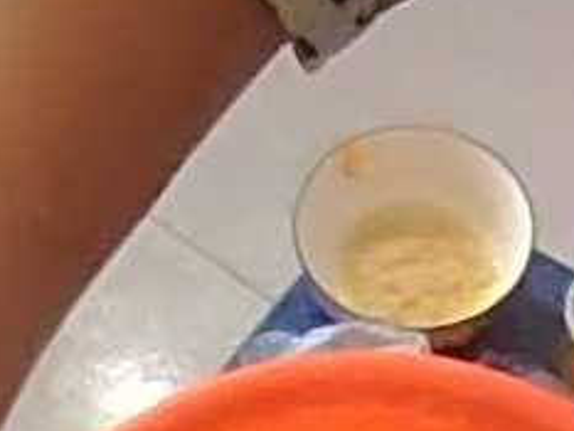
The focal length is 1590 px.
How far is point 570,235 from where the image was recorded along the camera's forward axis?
1727 millimetres

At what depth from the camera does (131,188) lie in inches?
12.42

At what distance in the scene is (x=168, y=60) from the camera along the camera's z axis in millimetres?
315

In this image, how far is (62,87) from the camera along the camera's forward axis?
30.1 centimetres

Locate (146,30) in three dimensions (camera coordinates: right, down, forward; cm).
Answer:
(-2.7, -3.5, 31.0)

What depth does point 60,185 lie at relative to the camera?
302mm

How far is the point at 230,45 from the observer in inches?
12.78

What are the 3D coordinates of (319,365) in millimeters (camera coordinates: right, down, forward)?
(18, 82, 872)

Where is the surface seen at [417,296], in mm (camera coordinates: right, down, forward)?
(88, 55, 1079)

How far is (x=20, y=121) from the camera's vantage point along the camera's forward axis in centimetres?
29.8

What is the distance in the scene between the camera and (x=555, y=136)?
1.702m

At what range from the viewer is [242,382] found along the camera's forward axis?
86.6 cm
